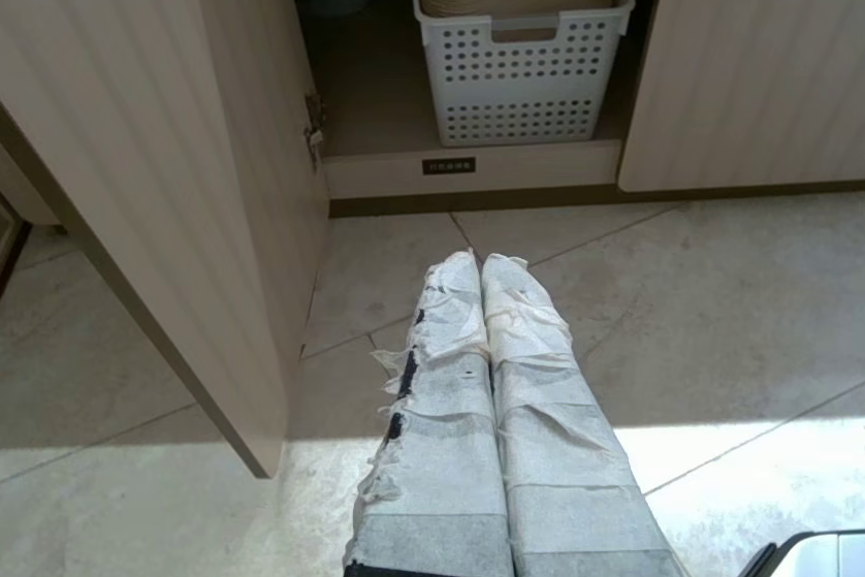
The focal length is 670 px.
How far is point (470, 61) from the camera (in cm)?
82.3
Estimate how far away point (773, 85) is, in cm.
77.0
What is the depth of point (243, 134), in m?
0.613
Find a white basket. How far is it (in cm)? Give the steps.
Location: (516, 90)
Edge pixels: (430, 75), (617, 39)
Apparent size = sqrt((617 - 430)**2 + (75 - 39)**2) = 190 px
Actual size ~ 23.2 cm
Distance = focal length * actual size / apparent size = 670 * 23.2 / 190 = 81.8 cm
